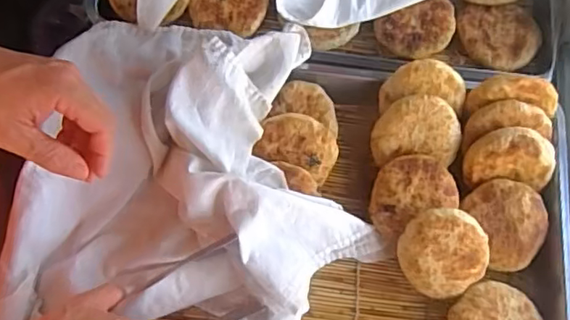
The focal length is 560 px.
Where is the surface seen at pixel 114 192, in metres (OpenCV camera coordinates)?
(-0.183, 0.035, 0.603)

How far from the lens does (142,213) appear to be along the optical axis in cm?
60.6

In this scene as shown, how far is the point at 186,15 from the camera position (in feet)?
2.18

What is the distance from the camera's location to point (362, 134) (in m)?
0.64

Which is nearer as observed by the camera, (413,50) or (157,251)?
(157,251)

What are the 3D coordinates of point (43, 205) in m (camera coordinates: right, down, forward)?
(-0.246, 0.047, 0.574)

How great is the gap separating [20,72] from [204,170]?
0.22 meters

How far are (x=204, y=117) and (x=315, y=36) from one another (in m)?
0.17

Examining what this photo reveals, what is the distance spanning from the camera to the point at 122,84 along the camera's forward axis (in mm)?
618

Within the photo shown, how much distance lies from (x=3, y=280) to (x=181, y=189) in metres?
0.19

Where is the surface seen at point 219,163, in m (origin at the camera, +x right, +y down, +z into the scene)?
(-0.065, 0.004, 0.554)

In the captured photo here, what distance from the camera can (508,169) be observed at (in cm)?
60.7

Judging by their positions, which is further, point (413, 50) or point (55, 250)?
point (413, 50)

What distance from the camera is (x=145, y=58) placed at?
621 mm

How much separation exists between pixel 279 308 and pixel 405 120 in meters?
0.24

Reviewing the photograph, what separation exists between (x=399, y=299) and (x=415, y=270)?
44 mm

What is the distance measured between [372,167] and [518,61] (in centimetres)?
22.2

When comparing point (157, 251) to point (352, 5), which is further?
point (352, 5)

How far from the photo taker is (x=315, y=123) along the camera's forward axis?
0.61 metres

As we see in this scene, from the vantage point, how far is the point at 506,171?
608 mm

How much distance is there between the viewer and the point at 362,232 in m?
0.60
